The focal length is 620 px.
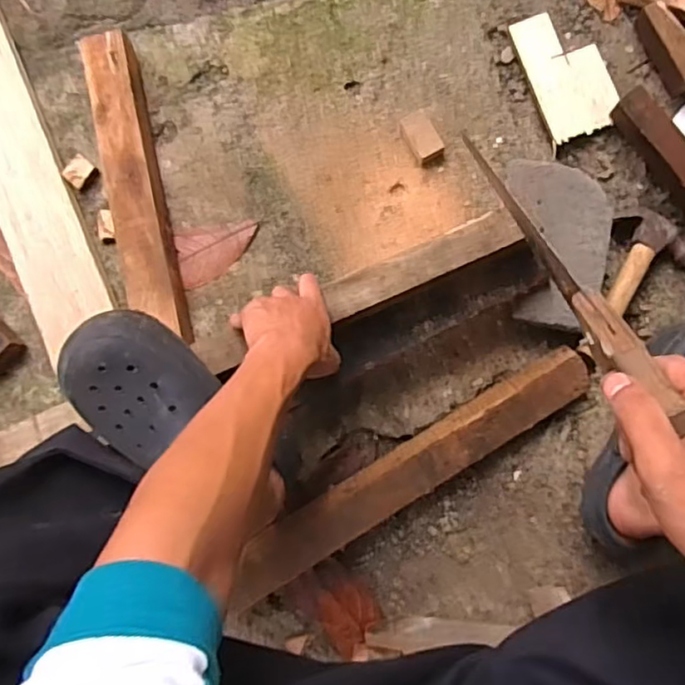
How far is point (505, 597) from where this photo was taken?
79.9cm

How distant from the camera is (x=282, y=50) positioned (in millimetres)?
839

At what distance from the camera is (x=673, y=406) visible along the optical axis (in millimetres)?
315

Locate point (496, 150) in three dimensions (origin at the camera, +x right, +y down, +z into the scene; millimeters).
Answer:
(209, -262, 800)

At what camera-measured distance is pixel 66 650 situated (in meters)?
0.301

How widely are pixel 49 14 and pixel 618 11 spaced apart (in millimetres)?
802

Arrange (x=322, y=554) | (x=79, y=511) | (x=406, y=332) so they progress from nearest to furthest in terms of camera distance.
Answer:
1. (x=79, y=511)
2. (x=406, y=332)
3. (x=322, y=554)

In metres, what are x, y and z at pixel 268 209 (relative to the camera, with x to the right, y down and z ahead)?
(-0.097, -0.184, 0.835)

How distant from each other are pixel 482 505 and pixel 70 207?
673 mm

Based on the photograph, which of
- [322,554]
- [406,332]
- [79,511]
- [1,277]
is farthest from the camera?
[1,277]

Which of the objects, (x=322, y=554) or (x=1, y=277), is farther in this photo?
(x=1, y=277)

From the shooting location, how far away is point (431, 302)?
699 millimetres

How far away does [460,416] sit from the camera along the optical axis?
2.512ft

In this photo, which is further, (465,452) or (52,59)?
(52,59)

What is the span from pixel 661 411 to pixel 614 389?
29 millimetres

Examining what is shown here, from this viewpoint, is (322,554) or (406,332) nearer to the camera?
(406,332)

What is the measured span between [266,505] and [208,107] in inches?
21.13

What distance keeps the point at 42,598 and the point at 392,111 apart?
68.5 cm

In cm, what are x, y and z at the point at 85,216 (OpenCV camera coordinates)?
(-34.3, -17.6, 85.8)

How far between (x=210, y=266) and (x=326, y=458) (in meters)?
0.293

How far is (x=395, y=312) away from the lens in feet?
2.324

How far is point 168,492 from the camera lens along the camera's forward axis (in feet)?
1.192

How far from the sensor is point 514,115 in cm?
80.3
